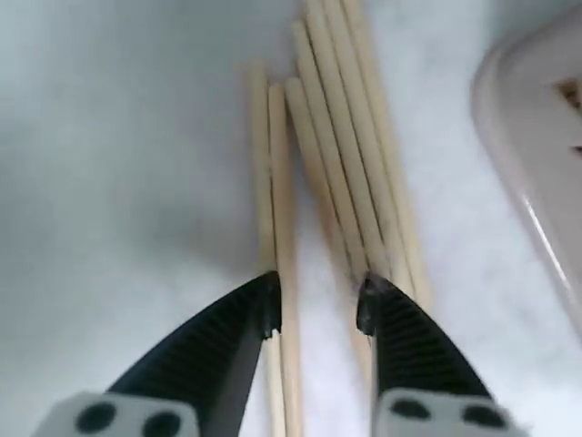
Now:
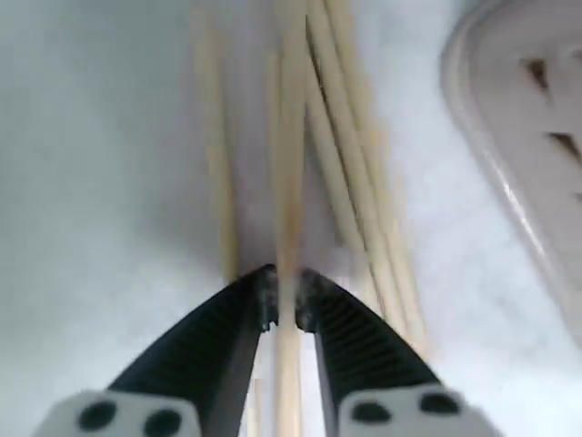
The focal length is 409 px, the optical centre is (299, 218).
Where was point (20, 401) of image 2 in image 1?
[44, 400]
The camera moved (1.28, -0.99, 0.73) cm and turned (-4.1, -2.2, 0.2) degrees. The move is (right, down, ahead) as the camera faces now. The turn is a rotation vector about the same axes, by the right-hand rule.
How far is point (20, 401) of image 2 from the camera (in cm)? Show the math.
Match in image 1: (44, 400)
Lens distortion: small
Corrected for the turn = (44, 400) rotated by (4.1, 2.2, -0.2) degrees = (73, 363)
Parallax in x = 73 - 20 = 53 px
Pixels from centre = 73 - 299 = -226 px
Depth = (focal length * move right - pixels from centre * move ahead) / parallax = (409 * 1.28 - (-226) * 0.73) / 53 = (523.52 - (-164.98)) / 53 = 688.5 / 53 = 13.0 cm
